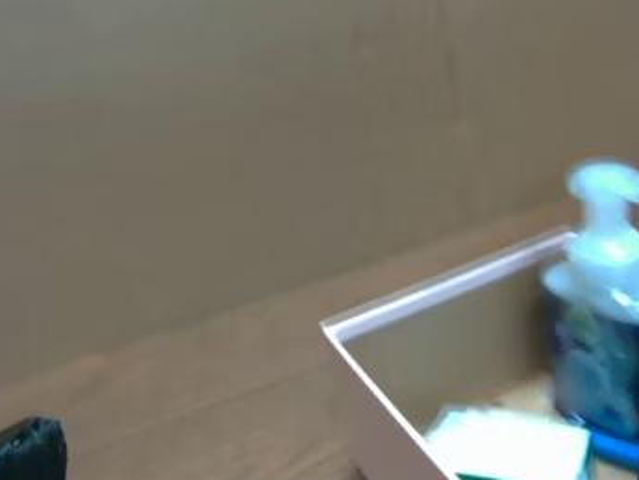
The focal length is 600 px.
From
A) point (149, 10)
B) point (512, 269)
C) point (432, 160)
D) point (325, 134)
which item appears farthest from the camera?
point (432, 160)

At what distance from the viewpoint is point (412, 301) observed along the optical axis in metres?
0.366

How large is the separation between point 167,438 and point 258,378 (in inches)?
3.42

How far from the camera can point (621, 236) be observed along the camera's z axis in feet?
1.028

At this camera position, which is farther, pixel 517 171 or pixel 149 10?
pixel 517 171

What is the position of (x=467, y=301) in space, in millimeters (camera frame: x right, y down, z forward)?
(95, 39, 381)

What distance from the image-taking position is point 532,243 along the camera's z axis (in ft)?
2.053

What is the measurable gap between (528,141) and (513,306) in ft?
1.202

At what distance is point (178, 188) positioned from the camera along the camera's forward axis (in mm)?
596

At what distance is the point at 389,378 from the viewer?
37.7cm

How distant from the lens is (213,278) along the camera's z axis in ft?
2.090

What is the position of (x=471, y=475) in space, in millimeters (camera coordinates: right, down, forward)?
(83, 129, 324)

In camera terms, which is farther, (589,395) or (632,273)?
(589,395)

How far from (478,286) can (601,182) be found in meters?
0.106

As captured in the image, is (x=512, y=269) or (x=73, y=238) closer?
(x=512, y=269)

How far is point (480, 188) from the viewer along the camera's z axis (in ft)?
2.305

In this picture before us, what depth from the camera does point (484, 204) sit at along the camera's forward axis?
0.712m

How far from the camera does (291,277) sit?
66.3cm

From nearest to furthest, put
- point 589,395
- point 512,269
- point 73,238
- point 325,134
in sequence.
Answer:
point 589,395 < point 512,269 < point 73,238 < point 325,134

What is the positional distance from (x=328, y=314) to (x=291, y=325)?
1.47 inches

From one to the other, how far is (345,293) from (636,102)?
0.450m

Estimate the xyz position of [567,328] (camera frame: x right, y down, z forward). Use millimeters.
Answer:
(147, 53, 348)

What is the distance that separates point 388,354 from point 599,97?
51.8 centimetres
